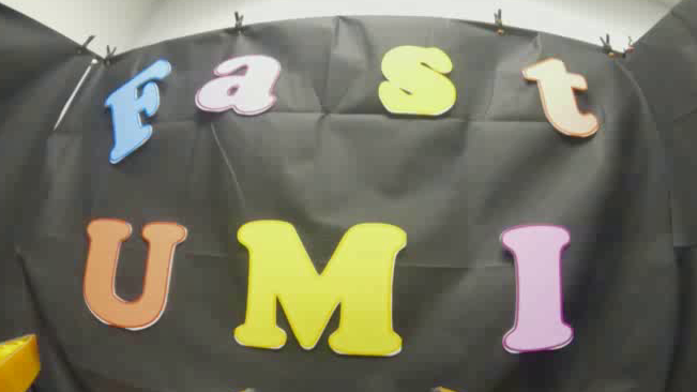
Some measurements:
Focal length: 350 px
Where along the depth axis is point (489, 31), counting from the camera, in centimetres? Just the number.
86.3

If I'm looking through this camera, how far away is point (634, 281), in centimetres? Just the number.
56.0

Hey, which is nearer the camera, point (281, 236) or point (101, 162)?
point (281, 236)

